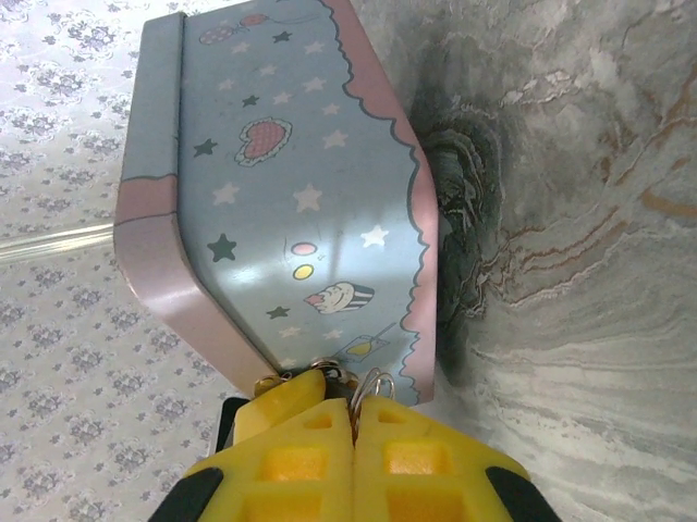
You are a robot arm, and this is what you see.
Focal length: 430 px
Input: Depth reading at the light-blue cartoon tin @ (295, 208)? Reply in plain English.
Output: The light-blue cartoon tin @ (295, 208) sits about 8.9 centimetres away.
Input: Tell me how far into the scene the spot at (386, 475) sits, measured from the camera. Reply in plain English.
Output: That's 6.2 centimetres.
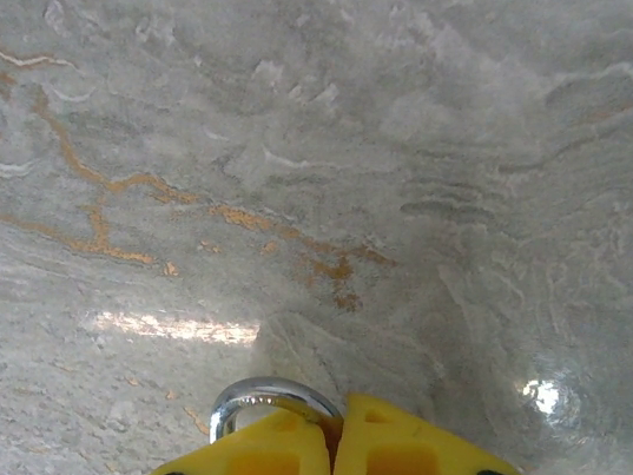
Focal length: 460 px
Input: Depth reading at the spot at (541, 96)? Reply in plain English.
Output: The spot at (541, 96) sits about 8.0 centimetres away.
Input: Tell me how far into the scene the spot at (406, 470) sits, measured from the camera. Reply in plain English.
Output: That's 7.2 centimetres.
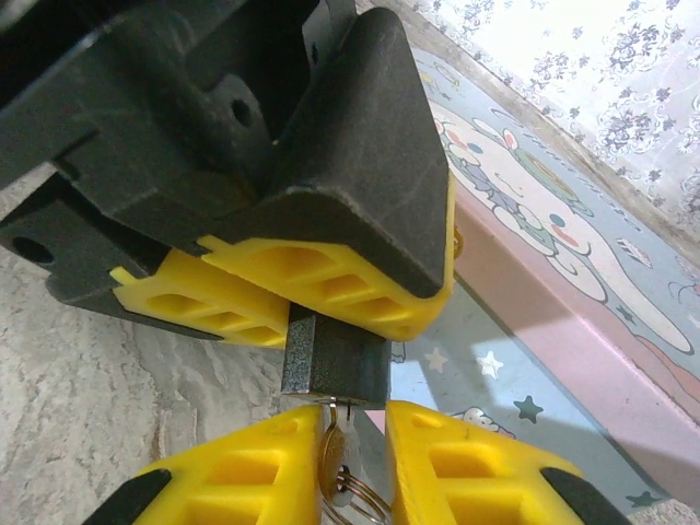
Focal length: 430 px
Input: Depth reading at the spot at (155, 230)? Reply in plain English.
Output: The spot at (155, 230) sits about 4.9 centimetres away.
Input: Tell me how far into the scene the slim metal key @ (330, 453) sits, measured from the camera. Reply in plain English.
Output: That's 8.5 centimetres.
